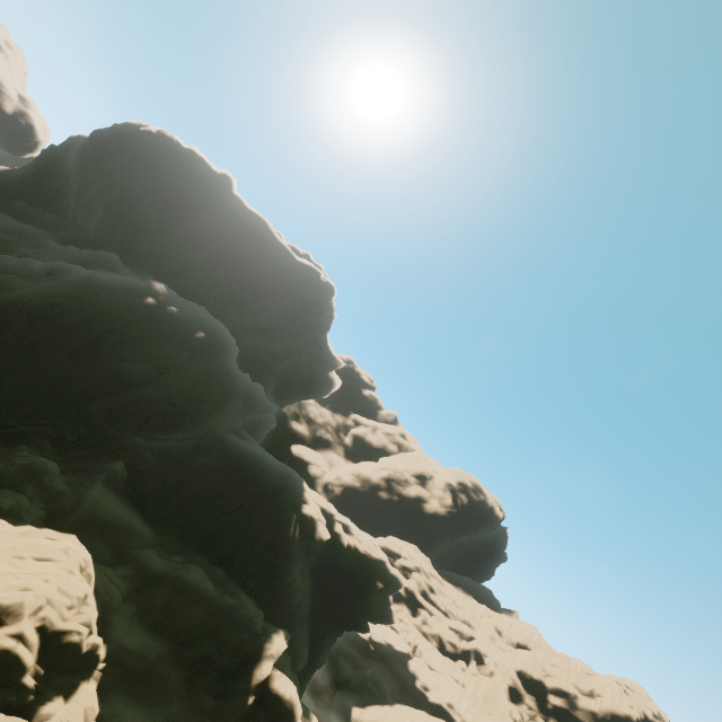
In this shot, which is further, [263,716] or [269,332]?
[269,332]

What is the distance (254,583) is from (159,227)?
4051 cm

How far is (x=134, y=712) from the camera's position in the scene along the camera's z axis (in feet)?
51.5

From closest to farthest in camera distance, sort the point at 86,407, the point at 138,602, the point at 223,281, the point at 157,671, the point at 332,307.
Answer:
the point at 157,671 → the point at 138,602 → the point at 86,407 → the point at 223,281 → the point at 332,307

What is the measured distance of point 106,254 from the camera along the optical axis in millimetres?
35688

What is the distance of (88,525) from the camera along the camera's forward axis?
19.6 metres

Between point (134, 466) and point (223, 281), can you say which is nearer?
point (134, 466)

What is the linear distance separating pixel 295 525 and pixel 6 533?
69.3 ft

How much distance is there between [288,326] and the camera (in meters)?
52.7

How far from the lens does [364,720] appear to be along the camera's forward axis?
38.3 metres

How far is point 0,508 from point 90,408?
34.5 feet

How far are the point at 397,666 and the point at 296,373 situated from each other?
1731 inches

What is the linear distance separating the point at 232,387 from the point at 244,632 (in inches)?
704

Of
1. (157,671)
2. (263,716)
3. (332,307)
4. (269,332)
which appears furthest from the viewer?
(332,307)

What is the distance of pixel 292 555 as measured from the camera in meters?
30.9

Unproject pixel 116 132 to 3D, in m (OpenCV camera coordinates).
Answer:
(-29.18, -27.29, 43.12)

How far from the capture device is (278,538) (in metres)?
30.5

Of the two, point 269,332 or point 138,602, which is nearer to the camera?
point 138,602

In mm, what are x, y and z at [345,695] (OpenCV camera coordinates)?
(-1826, 40103, 43281)

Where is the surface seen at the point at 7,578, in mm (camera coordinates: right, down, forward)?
(-11810, 7252, 12055)

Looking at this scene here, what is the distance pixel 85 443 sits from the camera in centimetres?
2719

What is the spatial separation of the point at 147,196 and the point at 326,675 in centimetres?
6489

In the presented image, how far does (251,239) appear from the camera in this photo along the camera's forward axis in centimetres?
4678
